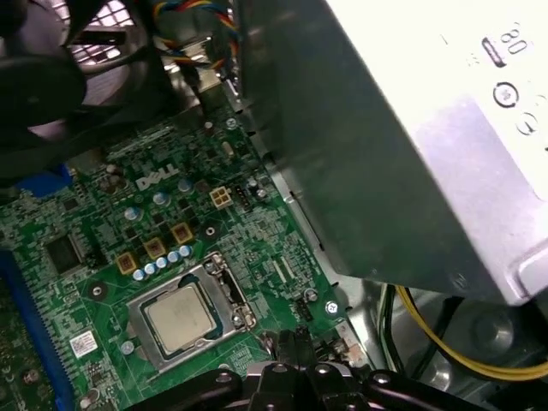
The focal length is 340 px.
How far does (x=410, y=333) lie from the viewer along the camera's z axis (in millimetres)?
217

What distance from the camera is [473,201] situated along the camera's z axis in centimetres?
7.4

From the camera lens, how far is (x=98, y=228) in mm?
205

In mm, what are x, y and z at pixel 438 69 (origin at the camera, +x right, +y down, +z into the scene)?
(38, -33, 78)

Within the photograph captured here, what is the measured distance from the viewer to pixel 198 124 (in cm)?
21.4

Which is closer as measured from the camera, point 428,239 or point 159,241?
point 428,239

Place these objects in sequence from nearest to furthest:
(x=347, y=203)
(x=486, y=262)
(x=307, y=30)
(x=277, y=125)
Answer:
(x=486, y=262) < (x=307, y=30) < (x=347, y=203) < (x=277, y=125)

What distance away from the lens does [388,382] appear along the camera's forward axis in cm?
10.1

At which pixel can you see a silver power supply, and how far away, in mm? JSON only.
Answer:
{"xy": [412, 128], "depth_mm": 76}

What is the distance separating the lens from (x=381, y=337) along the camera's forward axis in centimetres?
20.0

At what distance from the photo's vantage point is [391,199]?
99 mm

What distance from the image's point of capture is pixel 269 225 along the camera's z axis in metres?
0.212

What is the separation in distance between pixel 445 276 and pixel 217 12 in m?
0.138

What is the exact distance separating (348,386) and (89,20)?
5.70 inches

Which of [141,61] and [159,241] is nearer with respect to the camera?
[141,61]

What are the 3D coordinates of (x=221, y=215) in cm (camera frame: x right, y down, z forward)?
(-3.3, 0.4, 21.1)

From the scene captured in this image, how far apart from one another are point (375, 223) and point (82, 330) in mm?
179

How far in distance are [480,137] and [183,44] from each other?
159 mm
